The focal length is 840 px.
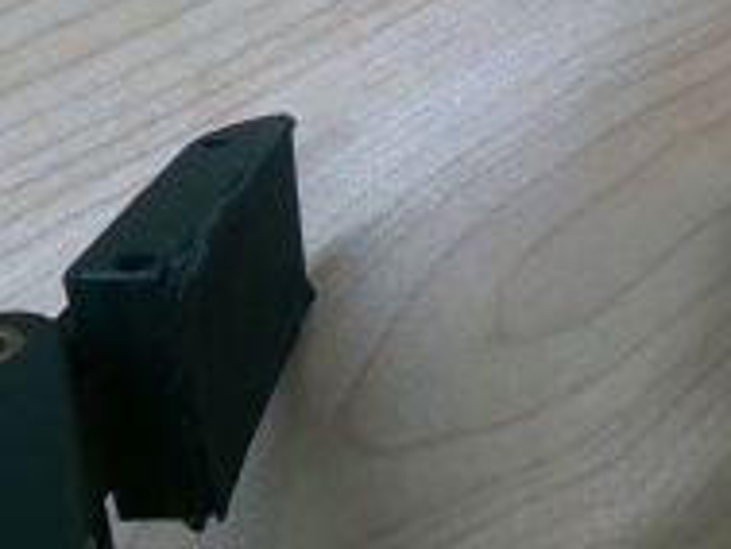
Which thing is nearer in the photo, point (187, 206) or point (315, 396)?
point (187, 206)

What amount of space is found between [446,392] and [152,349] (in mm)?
41

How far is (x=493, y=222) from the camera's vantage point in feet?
0.354

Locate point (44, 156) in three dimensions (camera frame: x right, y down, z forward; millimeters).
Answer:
(-42, -16, 121)

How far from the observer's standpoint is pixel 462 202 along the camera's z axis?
0.359ft

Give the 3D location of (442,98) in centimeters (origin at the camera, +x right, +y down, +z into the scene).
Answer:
(1.1, -2.4, 11.5)

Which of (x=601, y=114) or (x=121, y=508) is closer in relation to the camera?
(x=121, y=508)

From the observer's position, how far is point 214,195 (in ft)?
0.258

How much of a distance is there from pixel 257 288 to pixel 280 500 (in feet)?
0.096

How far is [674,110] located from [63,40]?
8.8 cm

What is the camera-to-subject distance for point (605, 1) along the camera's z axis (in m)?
0.117

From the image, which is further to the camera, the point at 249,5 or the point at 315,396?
the point at 249,5

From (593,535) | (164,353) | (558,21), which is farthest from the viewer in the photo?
(558,21)

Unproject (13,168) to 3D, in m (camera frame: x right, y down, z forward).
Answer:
(-0.046, -0.015, 0.121)

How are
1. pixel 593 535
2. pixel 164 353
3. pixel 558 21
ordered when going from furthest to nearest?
pixel 558 21
pixel 593 535
pixel 164 353

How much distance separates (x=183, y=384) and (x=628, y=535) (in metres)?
0.052

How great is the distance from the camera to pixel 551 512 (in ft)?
0.310

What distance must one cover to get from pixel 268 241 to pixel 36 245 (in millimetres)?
44

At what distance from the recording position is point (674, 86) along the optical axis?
111 mm

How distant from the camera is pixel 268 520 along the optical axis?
0.326ft

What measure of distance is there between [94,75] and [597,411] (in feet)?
0.273

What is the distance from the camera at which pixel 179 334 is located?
0.070 meters

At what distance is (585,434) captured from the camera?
0.097 metres
